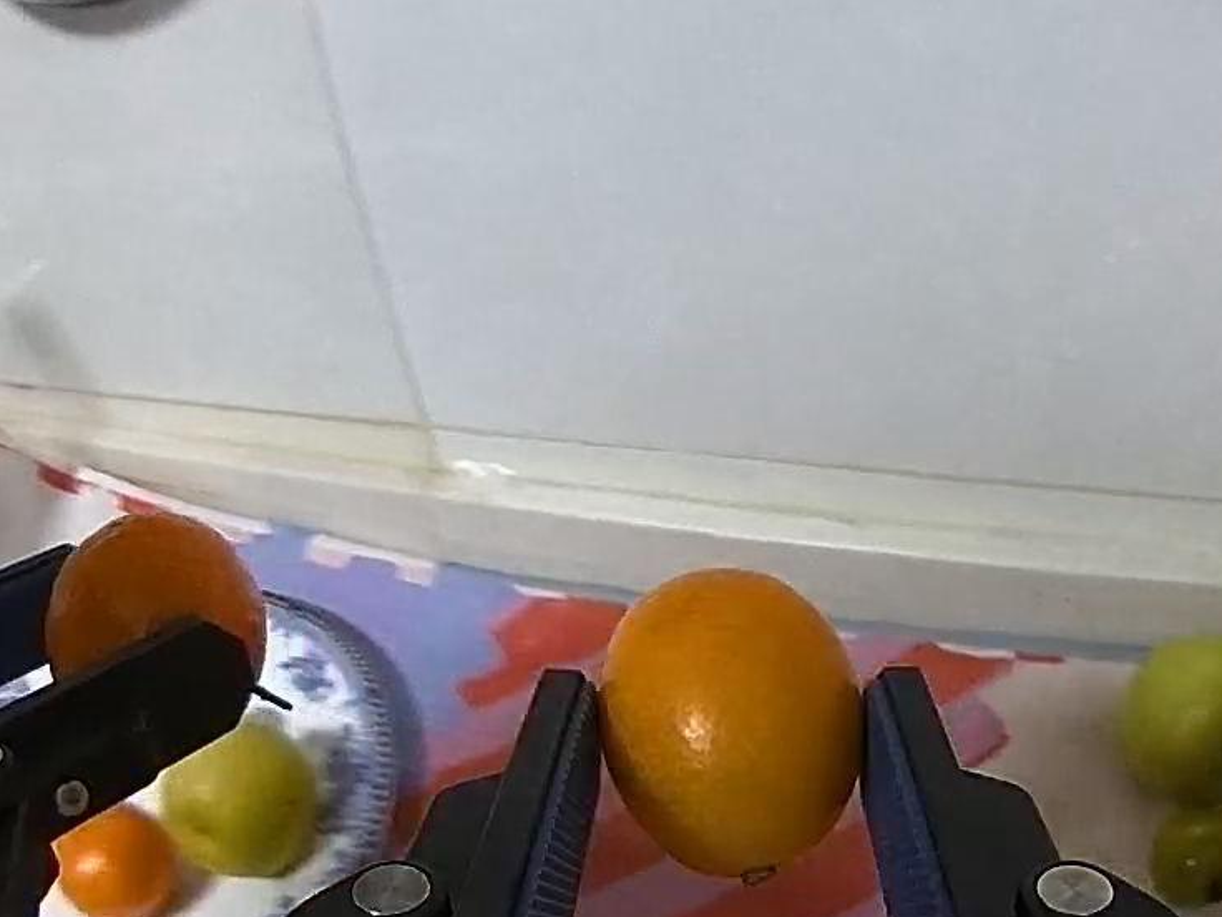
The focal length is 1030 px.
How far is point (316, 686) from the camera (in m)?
0.328
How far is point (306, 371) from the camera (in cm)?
36.8
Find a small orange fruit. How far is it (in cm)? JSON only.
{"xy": [118, 863], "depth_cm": 24.3}
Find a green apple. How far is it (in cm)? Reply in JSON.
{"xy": [1202, 718], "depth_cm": 24.4}
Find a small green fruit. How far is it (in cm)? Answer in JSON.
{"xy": [1197, 849], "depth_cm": 22.7}
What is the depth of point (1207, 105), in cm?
21.9
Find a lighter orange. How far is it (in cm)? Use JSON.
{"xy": [731, 721], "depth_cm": 10.8}
